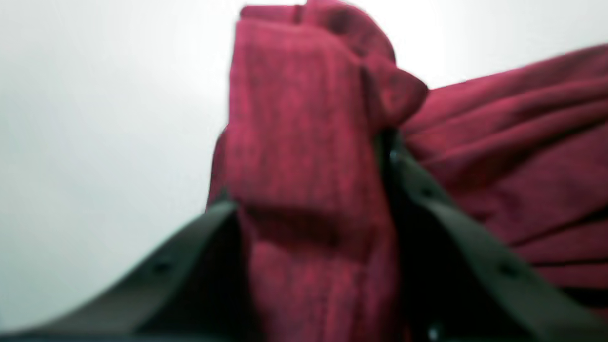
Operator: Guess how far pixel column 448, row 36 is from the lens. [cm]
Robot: ~18.9 cm
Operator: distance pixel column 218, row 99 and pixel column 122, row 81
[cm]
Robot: ~9.5 cm
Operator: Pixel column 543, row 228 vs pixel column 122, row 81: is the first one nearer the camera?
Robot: yes
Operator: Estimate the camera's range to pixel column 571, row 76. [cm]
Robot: ~14.3 cm
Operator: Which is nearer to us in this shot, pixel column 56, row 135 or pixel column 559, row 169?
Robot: pixel column 559, row 169
